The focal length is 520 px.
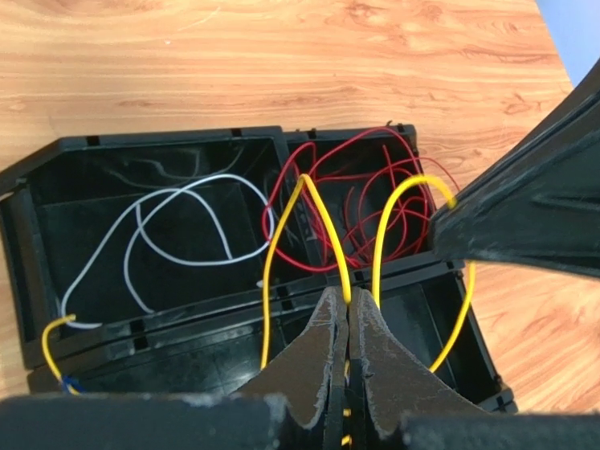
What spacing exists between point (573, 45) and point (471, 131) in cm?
34.0

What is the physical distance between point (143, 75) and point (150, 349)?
244 millimetres

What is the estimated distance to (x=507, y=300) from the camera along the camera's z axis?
1.752 feet

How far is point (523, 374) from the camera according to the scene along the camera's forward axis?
50.8cm

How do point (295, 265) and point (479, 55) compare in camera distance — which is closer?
point (295, 265)

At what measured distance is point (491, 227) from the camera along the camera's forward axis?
165mm

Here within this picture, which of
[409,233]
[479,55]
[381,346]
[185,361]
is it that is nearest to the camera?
[381,346]

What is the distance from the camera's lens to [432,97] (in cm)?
58.9

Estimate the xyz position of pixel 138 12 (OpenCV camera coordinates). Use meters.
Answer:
(-0.134, -0.178, 0.456)

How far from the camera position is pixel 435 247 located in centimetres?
17.1

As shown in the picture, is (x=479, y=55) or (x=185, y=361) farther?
(x=479, y=55)

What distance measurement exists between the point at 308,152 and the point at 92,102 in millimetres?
167

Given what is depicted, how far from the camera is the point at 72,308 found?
35.1 centimetres

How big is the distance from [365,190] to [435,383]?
395mm

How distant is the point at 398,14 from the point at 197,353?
0.456 meters

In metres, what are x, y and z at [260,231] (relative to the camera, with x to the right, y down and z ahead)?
(-0.030, 0.006, 0.415)

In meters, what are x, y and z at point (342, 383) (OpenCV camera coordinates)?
(0.007, 0.026, 0.085)

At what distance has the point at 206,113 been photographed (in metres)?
0.452

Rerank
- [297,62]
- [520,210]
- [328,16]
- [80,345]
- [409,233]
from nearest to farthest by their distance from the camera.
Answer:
[520,210] → [80,345] → [409,233] → [297,62] → [328,16]

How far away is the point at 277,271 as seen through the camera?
0.374m

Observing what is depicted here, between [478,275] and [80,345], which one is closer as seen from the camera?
[80,345]

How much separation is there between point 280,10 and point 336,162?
0.608ft

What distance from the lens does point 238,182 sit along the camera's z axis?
0.428 metres
